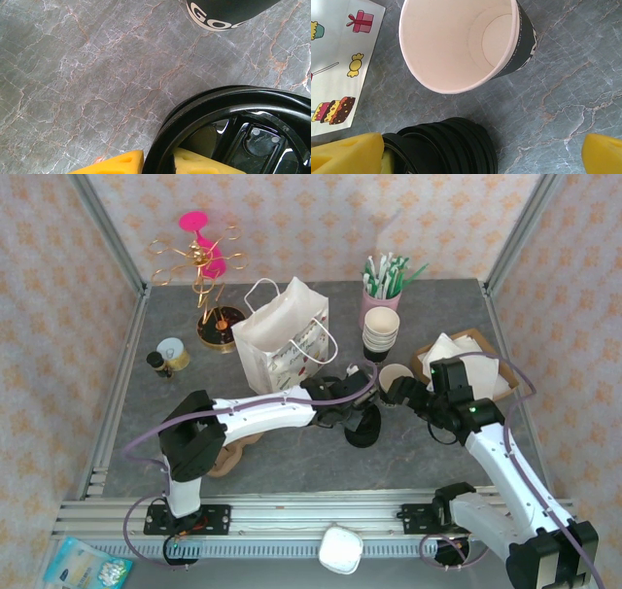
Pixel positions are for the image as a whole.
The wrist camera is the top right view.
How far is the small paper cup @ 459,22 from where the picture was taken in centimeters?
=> roughly 19.1 cm
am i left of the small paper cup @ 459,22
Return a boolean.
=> false
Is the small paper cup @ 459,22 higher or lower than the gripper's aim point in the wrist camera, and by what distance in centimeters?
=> 2.2 cm up
